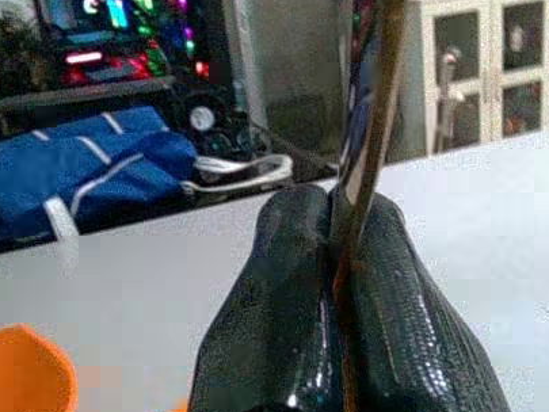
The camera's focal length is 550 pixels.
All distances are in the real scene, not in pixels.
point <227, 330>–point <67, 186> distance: 73 centimeters
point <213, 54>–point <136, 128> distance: 44 centimeters
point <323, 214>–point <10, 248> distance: 78 centimeters
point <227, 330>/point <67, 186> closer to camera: point <227, 330>
